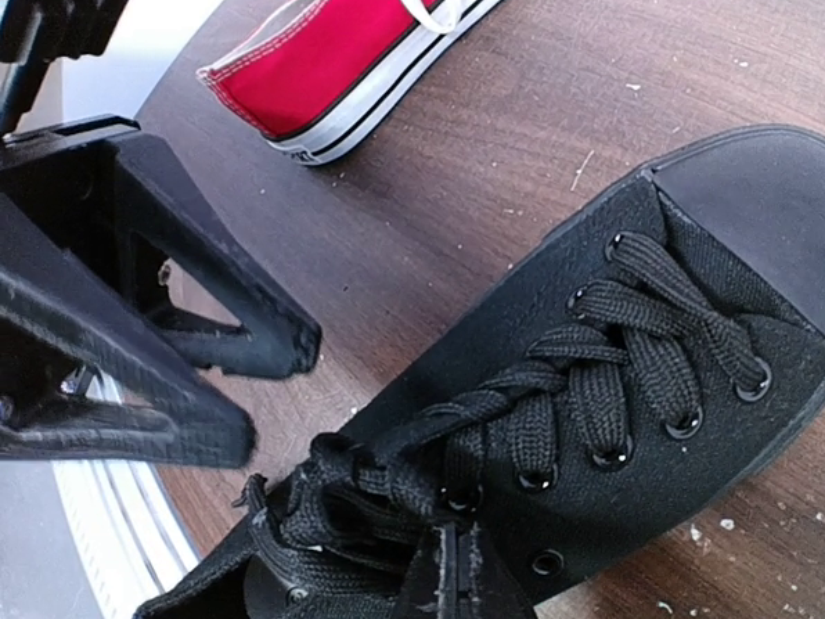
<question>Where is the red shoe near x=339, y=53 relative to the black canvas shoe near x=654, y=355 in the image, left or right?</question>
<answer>left</answer>
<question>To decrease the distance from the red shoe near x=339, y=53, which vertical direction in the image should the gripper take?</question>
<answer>up</answer>
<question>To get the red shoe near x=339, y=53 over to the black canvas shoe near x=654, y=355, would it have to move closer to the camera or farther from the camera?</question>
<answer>closer</answer>
